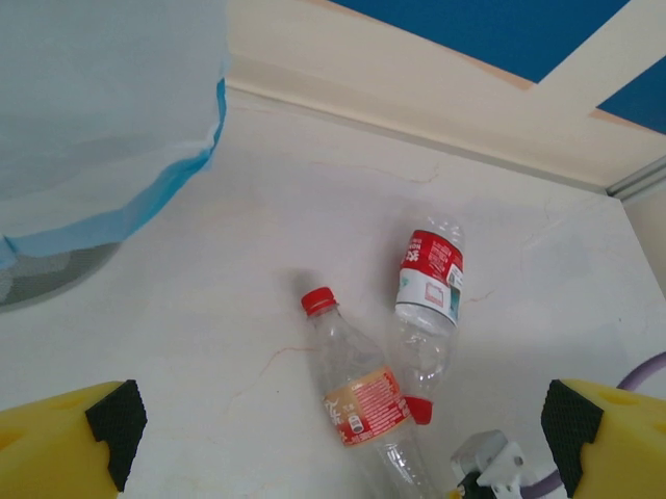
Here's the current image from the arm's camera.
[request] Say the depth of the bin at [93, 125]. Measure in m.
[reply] 0.147 m
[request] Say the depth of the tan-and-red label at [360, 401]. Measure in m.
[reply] 0.319 m
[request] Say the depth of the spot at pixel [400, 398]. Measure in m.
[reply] 0.333 m
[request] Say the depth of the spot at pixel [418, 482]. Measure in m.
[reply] 0.325 m
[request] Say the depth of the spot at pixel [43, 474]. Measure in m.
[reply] 0.067 m
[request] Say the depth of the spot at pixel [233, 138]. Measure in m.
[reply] 0.445 m
